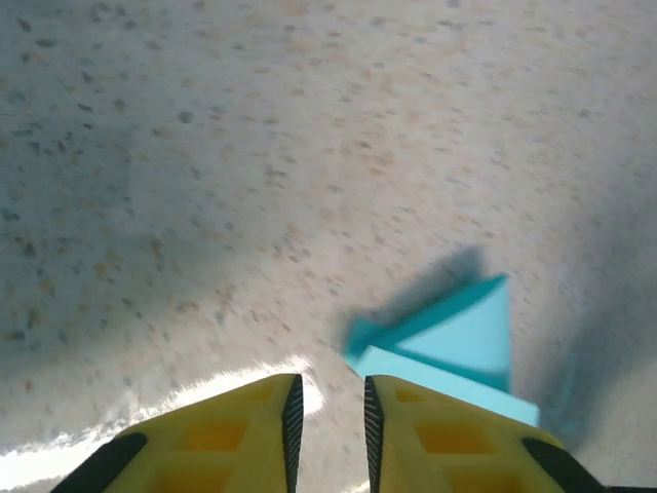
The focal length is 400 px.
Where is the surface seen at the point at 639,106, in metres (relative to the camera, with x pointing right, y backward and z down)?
(0.189, -0.241, -0.085)

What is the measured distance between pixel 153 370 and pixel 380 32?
12.7 centimetres

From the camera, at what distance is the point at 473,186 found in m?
0.171

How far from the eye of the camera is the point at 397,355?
14.8cm

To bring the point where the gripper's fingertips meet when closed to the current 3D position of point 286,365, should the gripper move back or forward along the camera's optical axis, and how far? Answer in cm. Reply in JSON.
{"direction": "forward", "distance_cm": 4.2}

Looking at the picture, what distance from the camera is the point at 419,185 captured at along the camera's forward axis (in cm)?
15.4

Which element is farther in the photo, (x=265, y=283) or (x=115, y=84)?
(x=265, y=283)

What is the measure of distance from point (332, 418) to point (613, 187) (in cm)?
22.0

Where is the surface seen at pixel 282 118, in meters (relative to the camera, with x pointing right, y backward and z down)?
(-0.014, -0.119, -0.038)

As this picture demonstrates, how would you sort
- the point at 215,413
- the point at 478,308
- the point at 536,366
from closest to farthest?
the point at 215,413
the point at 478,308
the point at 536,366

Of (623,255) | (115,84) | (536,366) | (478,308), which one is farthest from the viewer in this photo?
(623,255)

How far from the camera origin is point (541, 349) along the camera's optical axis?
0.742 ft

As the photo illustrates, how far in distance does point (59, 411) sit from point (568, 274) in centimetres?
24.4

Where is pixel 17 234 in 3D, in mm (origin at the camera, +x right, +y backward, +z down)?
(-71, -90, -3)

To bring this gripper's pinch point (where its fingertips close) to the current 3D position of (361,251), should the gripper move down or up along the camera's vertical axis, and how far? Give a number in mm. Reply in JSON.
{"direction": "up", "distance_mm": 32}

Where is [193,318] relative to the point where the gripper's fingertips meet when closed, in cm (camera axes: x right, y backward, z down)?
(-4.0, -2.2, -1.3)

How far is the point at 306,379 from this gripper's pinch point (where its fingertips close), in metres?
0.050

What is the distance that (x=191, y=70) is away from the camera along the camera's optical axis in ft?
0.340

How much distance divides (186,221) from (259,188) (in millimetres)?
23

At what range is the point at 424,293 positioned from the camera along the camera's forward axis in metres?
0.165

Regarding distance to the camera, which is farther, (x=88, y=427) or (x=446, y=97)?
(x=446, y=97)

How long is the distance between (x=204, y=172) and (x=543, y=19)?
16.9 centimetres

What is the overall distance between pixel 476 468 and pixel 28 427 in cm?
10.4

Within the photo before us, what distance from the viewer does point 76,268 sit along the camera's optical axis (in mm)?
97

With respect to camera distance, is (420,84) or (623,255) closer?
(420,84)

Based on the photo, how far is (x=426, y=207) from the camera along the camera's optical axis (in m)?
0.158

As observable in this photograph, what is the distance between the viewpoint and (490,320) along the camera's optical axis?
0.169 metres
